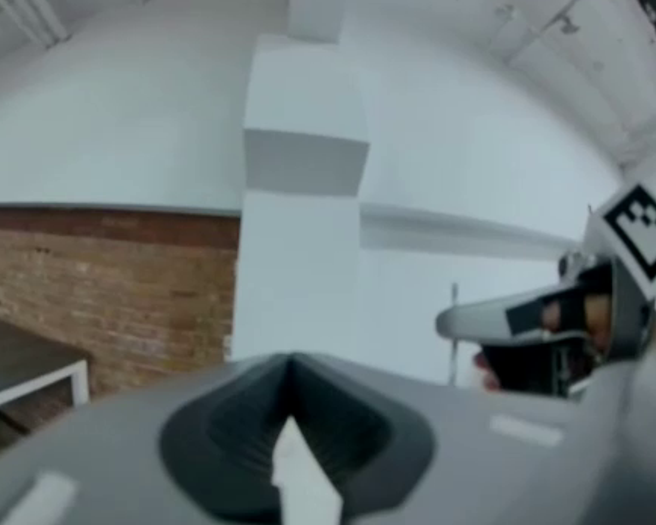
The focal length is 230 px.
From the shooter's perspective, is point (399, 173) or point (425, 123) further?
point (425, 123)

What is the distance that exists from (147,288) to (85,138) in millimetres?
775

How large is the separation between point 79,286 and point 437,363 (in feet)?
5.580

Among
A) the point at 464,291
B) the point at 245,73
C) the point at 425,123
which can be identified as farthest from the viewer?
the point at 464,291

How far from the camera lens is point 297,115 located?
62.3cm

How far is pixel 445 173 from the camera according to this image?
3.241ft

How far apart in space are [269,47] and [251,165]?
20.15 inches

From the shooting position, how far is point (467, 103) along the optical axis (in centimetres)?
114.3

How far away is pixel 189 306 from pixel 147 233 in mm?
367

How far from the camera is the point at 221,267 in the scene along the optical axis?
84.7 centimetres

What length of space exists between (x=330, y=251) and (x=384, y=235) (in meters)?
0.376

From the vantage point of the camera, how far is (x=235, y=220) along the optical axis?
0.872 meters

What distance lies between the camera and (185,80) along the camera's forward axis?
28.75 inches

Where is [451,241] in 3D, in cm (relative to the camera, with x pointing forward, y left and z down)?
(113.1, -63.4, -9.9)

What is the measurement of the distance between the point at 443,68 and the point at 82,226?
227.0cm

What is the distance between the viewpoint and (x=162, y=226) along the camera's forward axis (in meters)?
0.790

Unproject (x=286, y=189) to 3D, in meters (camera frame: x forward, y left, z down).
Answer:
(0.746, 0.139, -0.250)

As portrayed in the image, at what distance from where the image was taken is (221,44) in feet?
2.601

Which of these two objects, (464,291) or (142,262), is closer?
(142,262)

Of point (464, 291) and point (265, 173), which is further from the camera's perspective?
point (464, 291)

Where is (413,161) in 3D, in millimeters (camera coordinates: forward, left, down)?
(947, -390, -438)

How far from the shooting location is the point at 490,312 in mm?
146

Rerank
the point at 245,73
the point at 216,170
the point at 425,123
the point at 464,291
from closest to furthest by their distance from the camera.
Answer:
the point at 216,170 → the point at 245,73 → the point at 425,123 → the point at 464,291
